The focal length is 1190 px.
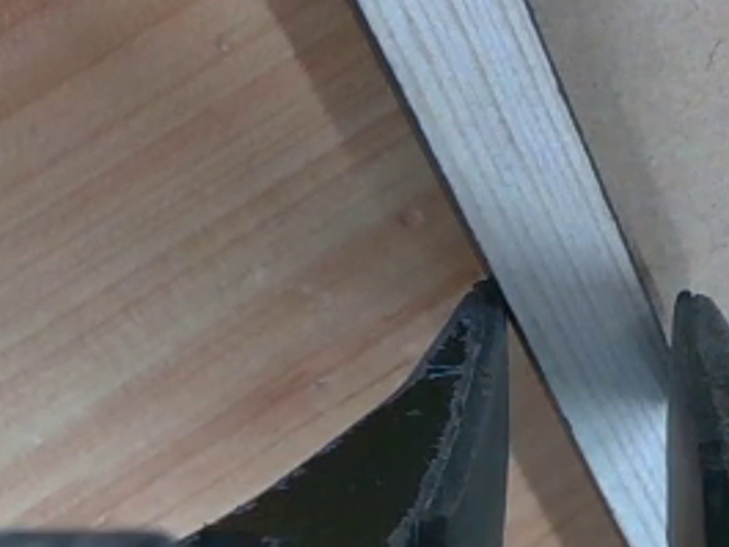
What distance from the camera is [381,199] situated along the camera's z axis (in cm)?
14.8

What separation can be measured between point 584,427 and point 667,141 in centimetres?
4.0

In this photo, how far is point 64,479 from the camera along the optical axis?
15.9 cm

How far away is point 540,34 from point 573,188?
0.020 m

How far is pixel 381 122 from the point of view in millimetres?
143

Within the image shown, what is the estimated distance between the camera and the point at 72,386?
0.152 m

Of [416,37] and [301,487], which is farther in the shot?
[416,37]

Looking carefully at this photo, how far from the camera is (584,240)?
0.143 meters

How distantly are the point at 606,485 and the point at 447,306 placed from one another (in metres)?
0.035

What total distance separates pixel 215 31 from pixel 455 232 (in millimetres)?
39

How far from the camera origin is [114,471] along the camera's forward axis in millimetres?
160

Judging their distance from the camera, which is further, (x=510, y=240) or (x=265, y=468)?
(x=265, y=468)

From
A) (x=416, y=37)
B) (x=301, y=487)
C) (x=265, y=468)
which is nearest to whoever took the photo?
(x=301, y=487)

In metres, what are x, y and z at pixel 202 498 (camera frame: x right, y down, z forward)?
(-0.020, 0.029, 0.164)

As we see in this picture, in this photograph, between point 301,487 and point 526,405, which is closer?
point 301,487

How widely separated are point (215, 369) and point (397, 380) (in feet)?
0.077

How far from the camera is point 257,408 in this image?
159mm

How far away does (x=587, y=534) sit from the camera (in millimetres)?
182

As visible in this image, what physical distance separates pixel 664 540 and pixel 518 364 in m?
0.036

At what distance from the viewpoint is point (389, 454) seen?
3.75 inches

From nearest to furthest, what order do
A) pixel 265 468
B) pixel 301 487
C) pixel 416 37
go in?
pixel 301 487
pixel 416 37
pixel 265 468

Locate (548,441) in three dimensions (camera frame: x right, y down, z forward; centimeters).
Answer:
(2.7, 2.4, 17.2)

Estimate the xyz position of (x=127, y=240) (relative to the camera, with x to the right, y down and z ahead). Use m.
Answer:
(-0.026, -0.004, 0.145)
